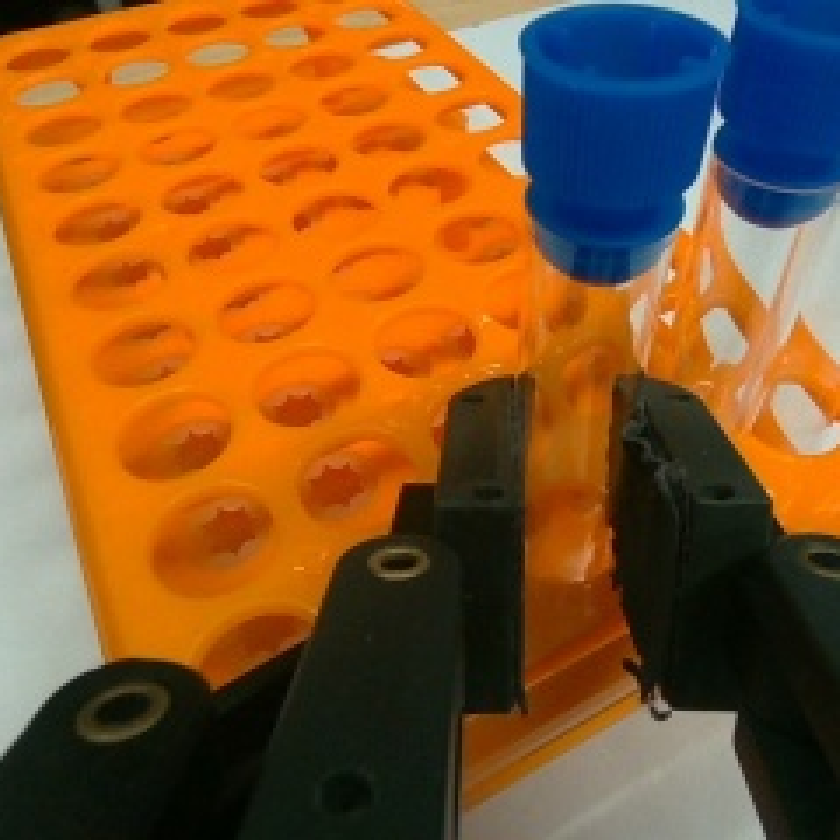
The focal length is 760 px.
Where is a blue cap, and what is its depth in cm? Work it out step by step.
Pixel: (624, 61)
Edges: (526, 143), (705, 143)
Span in pixels = 705 - 526 = 179 px
True span: about 1.2 cm
Depth = focal length * true span / span in pixels = 760 * 1.2 / 179 = 5.1 cm
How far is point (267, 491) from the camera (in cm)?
11.6
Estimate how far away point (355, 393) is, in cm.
13.2
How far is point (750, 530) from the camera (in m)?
0.07
